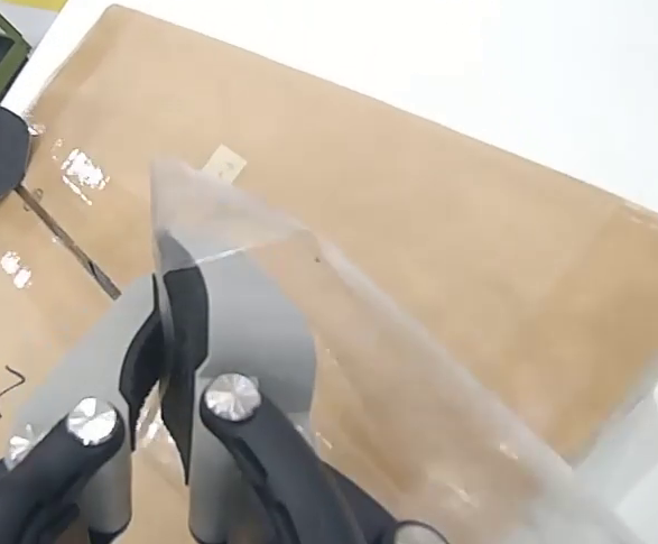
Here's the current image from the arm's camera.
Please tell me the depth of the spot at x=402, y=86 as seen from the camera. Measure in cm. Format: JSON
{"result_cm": 41.4}
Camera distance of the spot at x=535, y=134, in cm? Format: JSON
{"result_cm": 36.5}
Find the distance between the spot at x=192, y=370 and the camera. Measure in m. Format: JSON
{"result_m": 0.095}
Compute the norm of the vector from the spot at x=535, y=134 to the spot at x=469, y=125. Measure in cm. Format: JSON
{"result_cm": 4.0}
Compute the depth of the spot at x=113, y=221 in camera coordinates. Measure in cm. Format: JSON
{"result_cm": 22.9}
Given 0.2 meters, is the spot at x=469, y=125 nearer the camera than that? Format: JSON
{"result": false}
